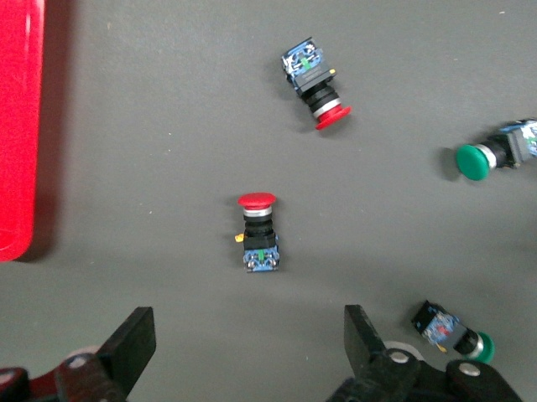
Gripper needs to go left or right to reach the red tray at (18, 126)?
left
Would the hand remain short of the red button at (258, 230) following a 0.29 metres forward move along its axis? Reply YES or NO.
NO
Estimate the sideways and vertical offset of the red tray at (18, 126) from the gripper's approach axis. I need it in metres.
0.245 left, 0.127 up
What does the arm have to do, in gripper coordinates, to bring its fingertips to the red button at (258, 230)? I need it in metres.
0.003 left, 0.022 up, 0.161 forward
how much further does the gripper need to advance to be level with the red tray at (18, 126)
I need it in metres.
0.172
